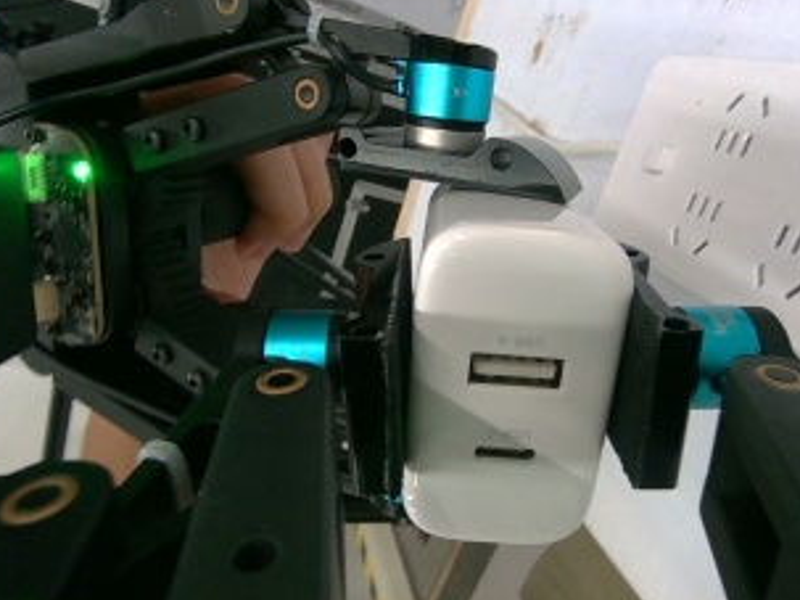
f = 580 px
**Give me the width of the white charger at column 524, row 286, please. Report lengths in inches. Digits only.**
1.2

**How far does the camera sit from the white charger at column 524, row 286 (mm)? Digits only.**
81

